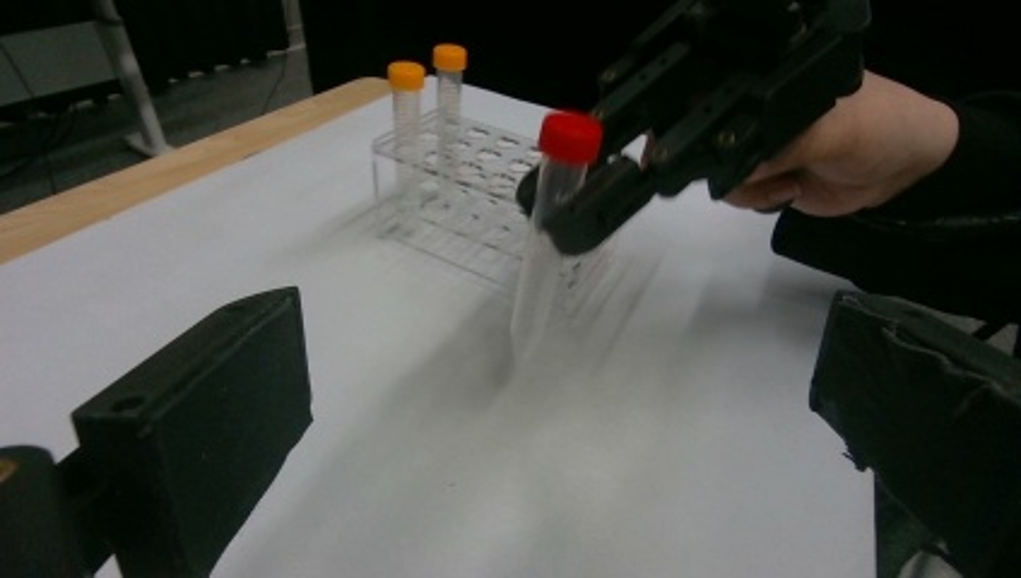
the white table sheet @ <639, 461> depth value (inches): 10.1
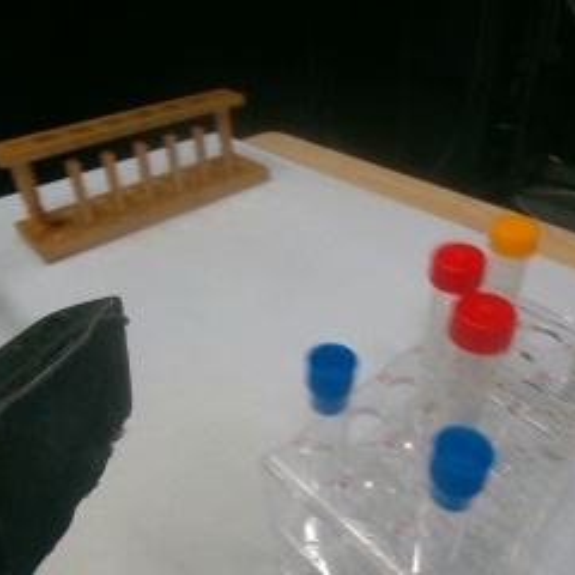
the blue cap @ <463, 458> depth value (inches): 5.2
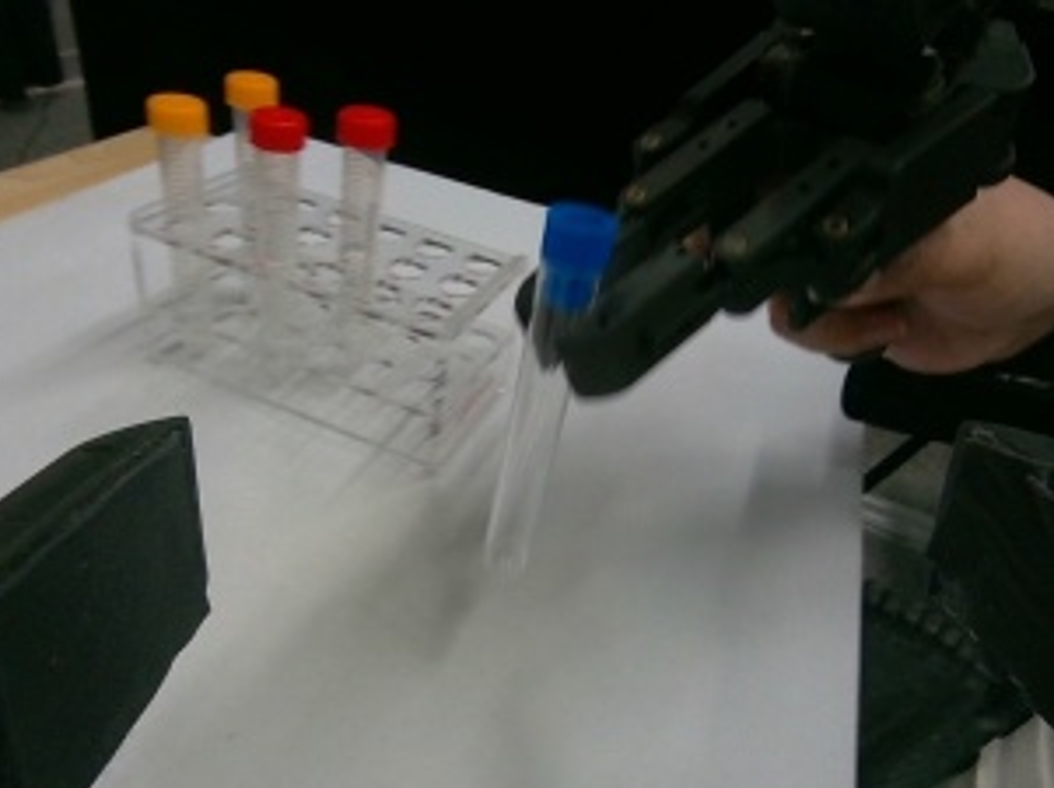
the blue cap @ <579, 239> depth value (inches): 6.5
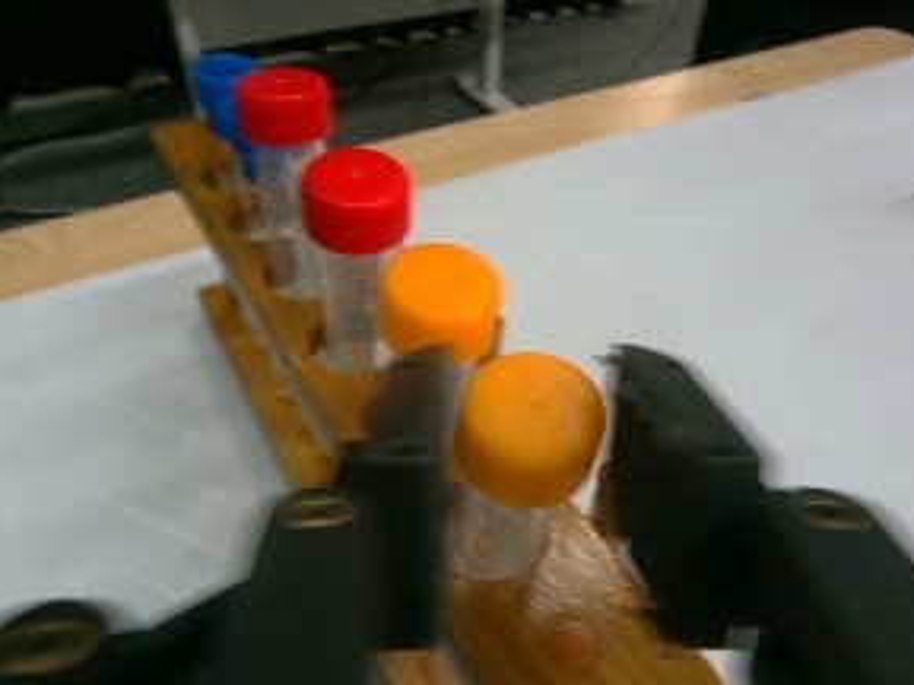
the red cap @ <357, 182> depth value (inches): 5.0
